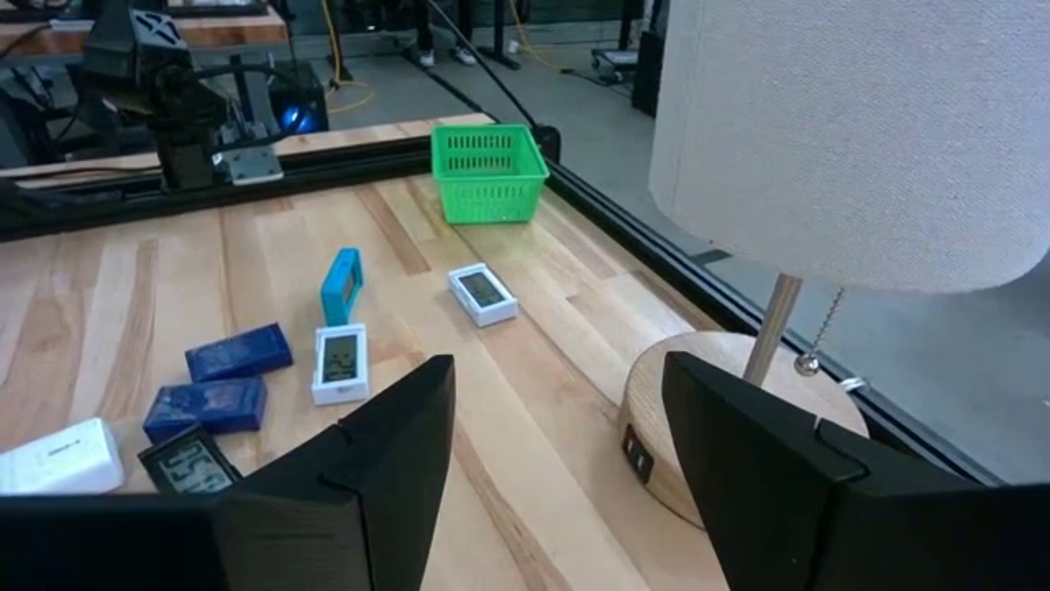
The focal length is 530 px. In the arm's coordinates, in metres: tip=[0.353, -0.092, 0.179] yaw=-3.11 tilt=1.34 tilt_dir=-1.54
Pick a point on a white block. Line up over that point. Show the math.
White block: pixel (63, 465)
Where the gripper would land: below the picture
Error right in the picture ~ -0.248 m
Error up in the picture ~ 0.098 m
Picture right, in the arm's axes = (cos(yaw), sin(yaw)) = (cos(-3.11), sin(-3.11)) = (-1.000, -0.032)
Picture up, in the arm's axes = (-sin(yaw), cos(yaw)) = (0.032, -1.000)
Move = error right * picture right + error up * picture up = -0.248 * (-1.000, -0.032) + 0.098 * (0.032, -1.000) = (0.251, -0.090) m
New position = tip + move = (0.353, -0.092) + (0.251, -0.090) = (0.604, -0.182) m
Length of the move = sqrt(0.251**2 + (-0.090)**2) = 0.267 m
Already lined up (within 0.02 m)? 0.267 >= 0.02, so no
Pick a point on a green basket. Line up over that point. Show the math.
Green basket: pixel (479, 186)
Where the gripper would land: below the picture
Error right in the picture ~ -0.051 m
Error up in the picture ~ 0.414 m
Picture right, in the arm's axes = (cos(yaw), sin(yaw)) = (cos(-3.11), sin(-3.11)) = (-1.000, -0.032)
Picture up, in the arm's axes = (-sin(yaw), cos(yaw)) = (0.032, -1.000)
Move = error right * picture right + error up * picture up = -0.051 * (-1.000, -0.032) + 0.414 * (0.032, -1.000) = (0.064, -0.412) m
New position = tip + move = (0.353, -0.092) + (0.064, -0.412) = (0.417, -0.504) m
Length of the move = sqrt(0.064**2 + (-0.412)**2) = 0.417 m
Already lined up (within 0.02 m)? 0.417 >= 0.02, so no
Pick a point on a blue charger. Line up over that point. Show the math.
Blue charger: pixel (345, 279)
Where the gripper would land: below the picture
Error right in the picture ~ -0.147 m
Error up in the picture ~ 0.269 m
Picture right, in the arm's axes = (cos(yaw), sin(yaw)) = (cos(-3.11), sin(-3.11)) = (-1.000, -0.032)
Picture up, in the arm's axes = (-sin(yaw), cos(yaw)) = (0.032, -1.000)
Move = error right * picture right + error up * picture up = -0.147 * (-1.000, -0.032) + 0.269 * (0.032, -1.000) = (0.156, -0.264) m
New position = tip + move = (0.353, -0.092) + (0.156, -0.264) = (0.509, -0.356) m
Length of the move = sqrt(0.156**2 + (-0.264)**2) = 0.307 m
Already lined up (within 0.02 m)? 0.307 >= 0.02, so no
